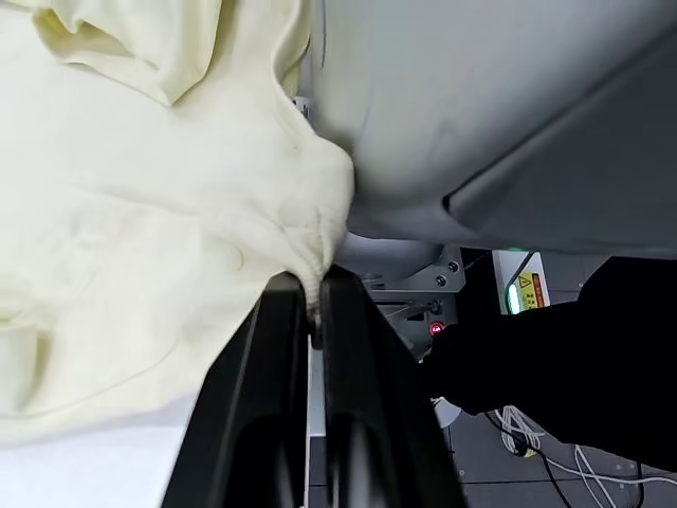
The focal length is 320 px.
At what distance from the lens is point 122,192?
154 millimetres

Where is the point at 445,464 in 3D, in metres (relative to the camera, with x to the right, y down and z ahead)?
(0.016, 0.029, 0.048)

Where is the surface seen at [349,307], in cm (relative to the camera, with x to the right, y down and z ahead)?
(0.2, 0.9, 7.1)

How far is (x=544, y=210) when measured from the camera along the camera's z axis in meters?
0.092

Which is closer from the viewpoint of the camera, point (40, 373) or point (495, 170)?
point (495, 170)

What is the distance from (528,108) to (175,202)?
0.136 m

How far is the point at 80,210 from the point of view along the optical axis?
0.156 m

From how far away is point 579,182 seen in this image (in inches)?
3.03

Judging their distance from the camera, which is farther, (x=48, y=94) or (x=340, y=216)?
(x=48, y=94)

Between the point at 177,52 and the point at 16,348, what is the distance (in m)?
0.158

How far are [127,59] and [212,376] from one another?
0.198 meters

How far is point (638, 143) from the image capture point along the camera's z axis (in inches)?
2.71

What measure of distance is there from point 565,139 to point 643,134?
0.051 feet

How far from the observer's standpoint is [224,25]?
164mm

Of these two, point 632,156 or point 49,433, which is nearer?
point 632,156

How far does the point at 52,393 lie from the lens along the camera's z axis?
14.0cm

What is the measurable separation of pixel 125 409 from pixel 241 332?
0.107 meters

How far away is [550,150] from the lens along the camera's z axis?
6.9 centimetres

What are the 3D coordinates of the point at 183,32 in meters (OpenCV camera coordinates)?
(-0.076, -0.116, 0.157)

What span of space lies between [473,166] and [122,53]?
0.662 ft

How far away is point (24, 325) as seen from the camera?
0.147 meters
